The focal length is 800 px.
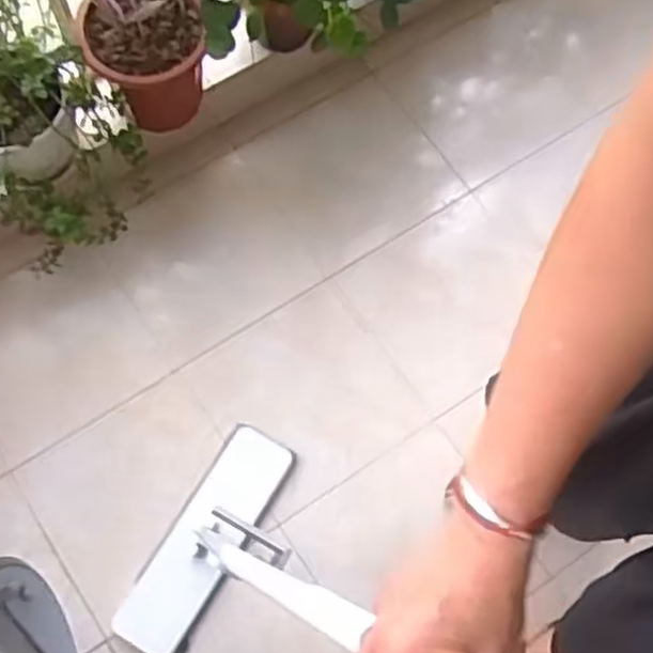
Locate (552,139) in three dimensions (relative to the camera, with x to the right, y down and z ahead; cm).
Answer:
(41.0, -33.8, 146.8)

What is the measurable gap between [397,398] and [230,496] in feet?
0.99

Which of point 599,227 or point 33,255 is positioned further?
point 33,255

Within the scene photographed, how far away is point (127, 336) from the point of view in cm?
129.4

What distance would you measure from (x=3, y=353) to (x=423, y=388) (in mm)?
666

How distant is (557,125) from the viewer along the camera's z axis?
1.49m

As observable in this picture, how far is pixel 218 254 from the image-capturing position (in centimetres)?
134.7

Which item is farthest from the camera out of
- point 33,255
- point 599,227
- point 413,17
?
point 413,17

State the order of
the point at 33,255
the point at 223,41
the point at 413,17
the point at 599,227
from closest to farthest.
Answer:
1. the point at 599,227
2. the point at 223,41
3. the point at 33,255
4. the point at 413,17

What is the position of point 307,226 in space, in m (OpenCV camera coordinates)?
(-0.033, -0.173, 1.396)

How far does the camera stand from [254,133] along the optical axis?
139.3cm

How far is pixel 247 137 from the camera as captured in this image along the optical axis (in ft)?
4.56

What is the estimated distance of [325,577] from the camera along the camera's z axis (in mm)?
1147

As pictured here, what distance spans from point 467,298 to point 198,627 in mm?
667

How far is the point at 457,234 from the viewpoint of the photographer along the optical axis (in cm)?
136.3

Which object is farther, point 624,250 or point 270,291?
point 270,291

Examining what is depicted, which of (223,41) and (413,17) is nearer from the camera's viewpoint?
(223,41)

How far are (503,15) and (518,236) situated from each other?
0.49 meters

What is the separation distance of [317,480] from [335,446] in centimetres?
6.0

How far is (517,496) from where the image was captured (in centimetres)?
38.8

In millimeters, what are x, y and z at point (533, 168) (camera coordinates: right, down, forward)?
(363, -275, 1413)

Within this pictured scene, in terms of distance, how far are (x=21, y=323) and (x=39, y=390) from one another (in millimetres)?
115

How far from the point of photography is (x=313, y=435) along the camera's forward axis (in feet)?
4.04
